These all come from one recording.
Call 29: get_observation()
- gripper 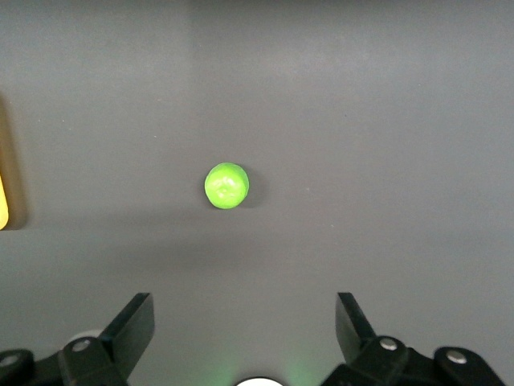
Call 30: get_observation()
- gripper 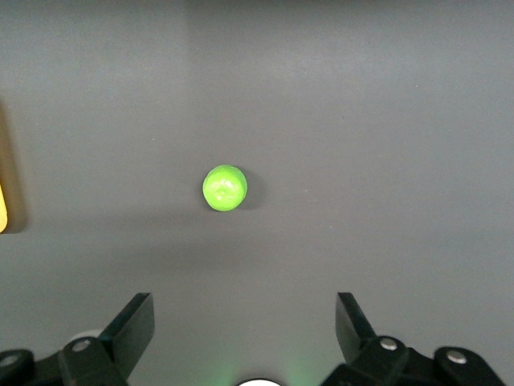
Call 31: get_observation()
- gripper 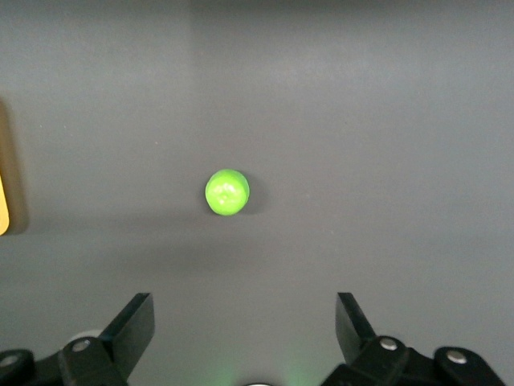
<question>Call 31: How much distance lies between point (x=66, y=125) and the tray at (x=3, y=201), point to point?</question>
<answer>It comes to 7.2 inches.</answer>
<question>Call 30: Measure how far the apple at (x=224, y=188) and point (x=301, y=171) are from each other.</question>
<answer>Just about 5.9 inches.</answer>
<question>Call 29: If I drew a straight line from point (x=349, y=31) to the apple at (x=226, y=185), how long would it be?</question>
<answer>Around 12.9 inches.</answer>
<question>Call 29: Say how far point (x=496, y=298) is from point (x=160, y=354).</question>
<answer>Roughly 28.2 inches in a straight line.</answer>
